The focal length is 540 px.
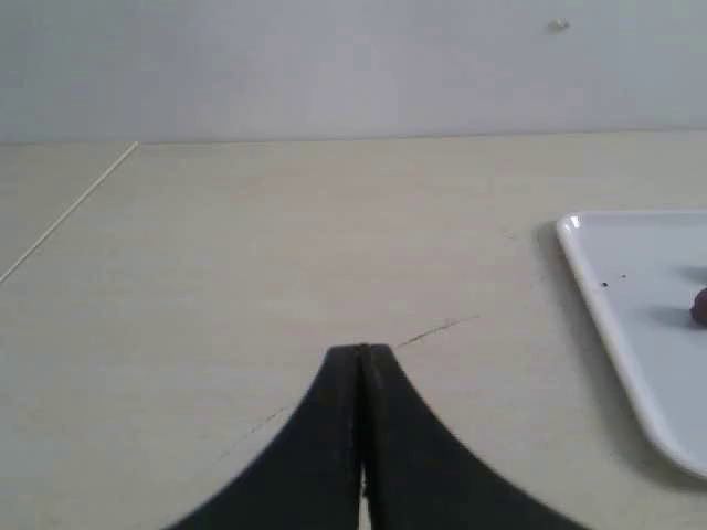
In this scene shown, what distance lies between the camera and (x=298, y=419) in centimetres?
8.6

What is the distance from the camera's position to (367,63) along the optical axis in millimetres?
634

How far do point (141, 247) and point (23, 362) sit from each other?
0.144 metres

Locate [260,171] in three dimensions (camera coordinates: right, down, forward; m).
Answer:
(-0.103, -0.078, 0.615)

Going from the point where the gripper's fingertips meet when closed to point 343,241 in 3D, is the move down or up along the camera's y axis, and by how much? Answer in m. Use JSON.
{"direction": "up", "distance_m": 0.031}

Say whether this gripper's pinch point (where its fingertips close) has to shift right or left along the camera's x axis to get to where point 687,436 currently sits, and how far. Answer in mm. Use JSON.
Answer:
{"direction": "right", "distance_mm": 182}

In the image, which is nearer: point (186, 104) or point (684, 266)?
point (684, 266)

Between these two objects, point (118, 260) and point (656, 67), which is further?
point (656, 67)

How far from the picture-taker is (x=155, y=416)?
334 mm

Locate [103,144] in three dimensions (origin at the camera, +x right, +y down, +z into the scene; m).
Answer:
(-0.322, -0.125, 0.712)

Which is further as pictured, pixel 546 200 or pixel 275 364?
pixel 546 200

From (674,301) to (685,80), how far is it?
35.2 cm

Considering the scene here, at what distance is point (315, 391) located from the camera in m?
0.094

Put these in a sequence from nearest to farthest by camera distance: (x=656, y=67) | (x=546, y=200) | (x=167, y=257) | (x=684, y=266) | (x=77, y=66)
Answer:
1. (x=684, y=266)
2. (x=167, y=257)
3. (x=546, y=200)
4. (x=656, y=67)
5. (x=77, y=66)

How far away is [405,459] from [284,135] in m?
0.645

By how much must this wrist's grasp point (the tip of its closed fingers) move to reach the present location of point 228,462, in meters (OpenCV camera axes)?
(-0.070, 0.091, 0.185)

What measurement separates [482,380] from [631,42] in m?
0.458

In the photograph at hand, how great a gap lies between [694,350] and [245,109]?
1.741ft

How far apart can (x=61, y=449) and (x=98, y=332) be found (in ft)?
0.330

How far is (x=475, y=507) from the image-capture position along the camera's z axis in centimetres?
6.2

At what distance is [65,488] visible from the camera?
298mm

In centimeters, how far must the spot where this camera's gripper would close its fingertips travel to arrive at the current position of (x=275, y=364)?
25.4

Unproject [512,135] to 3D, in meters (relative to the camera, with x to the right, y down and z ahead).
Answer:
(0.194, -0.127, 0.659)

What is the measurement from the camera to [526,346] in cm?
36.5

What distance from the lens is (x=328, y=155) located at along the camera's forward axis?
2.114ft

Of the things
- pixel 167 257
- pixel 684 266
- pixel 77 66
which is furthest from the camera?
pixel 77 66

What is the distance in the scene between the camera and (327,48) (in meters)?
0.627
